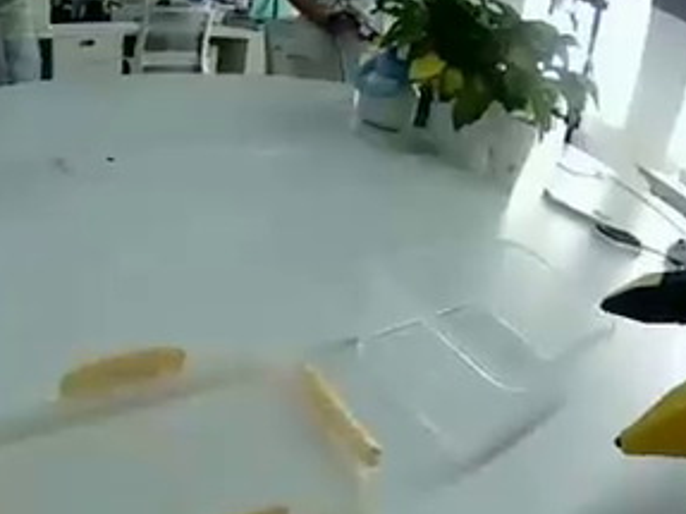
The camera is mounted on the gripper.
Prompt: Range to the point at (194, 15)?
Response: It's roughly 122.1in from the lens.

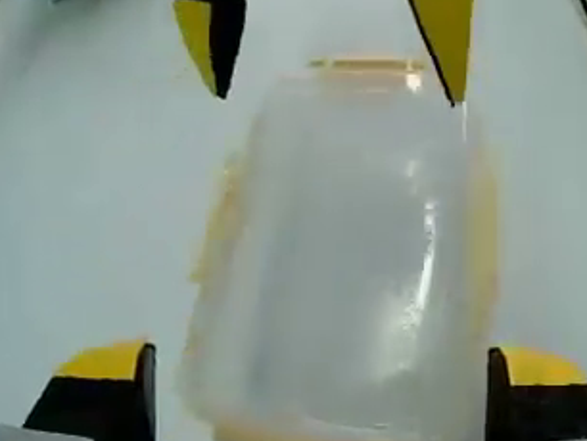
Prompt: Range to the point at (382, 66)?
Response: It's roughly 11.2in from the lens.

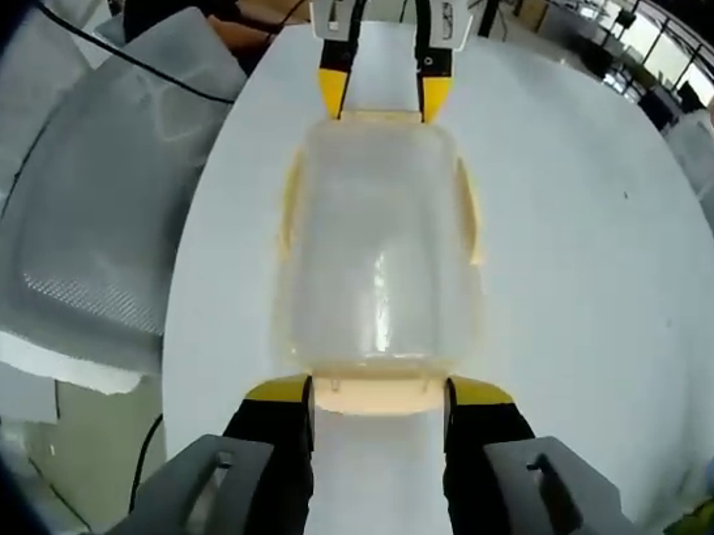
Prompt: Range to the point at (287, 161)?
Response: It's roughly 10.6in from the lens.

